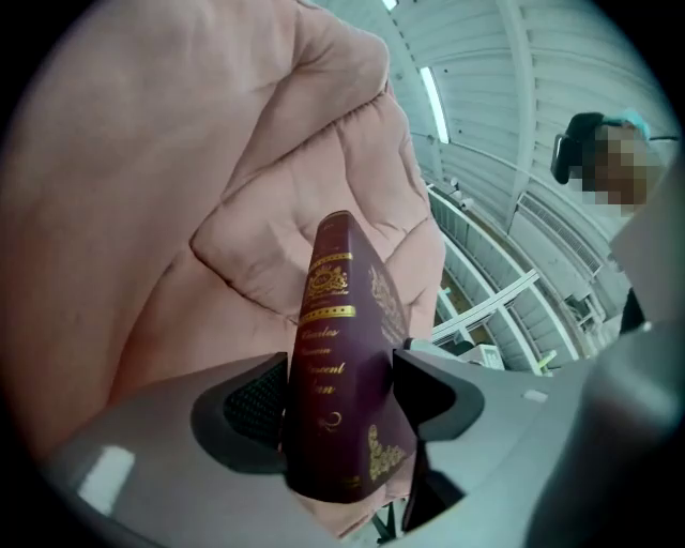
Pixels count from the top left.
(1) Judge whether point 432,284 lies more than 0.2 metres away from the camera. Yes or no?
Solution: yes
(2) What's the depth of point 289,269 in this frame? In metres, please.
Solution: 0.260 metres
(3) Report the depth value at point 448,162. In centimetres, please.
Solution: 257.1 centimetres
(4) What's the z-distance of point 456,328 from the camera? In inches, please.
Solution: 48.3 inches
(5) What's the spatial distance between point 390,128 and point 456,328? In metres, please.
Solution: 1.544 metres
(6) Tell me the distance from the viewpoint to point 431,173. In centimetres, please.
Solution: 321.4 centimetres
